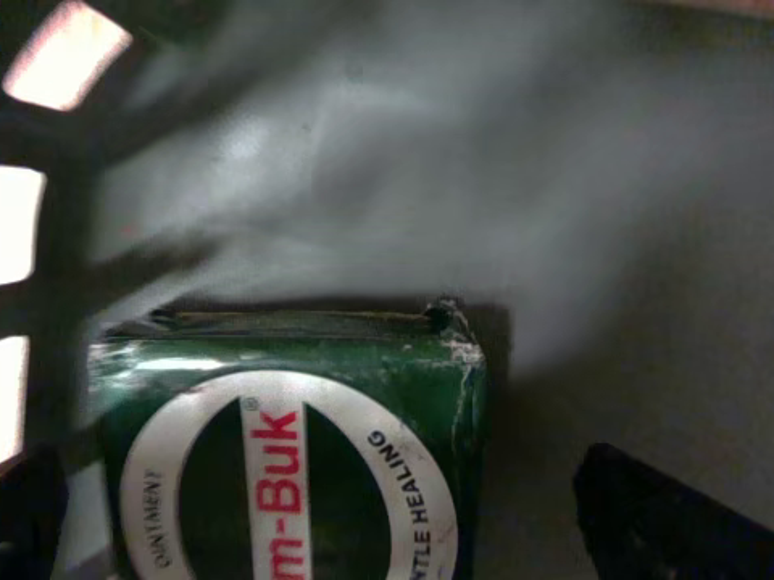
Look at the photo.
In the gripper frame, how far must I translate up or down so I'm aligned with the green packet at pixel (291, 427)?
up: 0.7 inches
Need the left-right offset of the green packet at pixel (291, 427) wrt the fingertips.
left: 0.1 inches
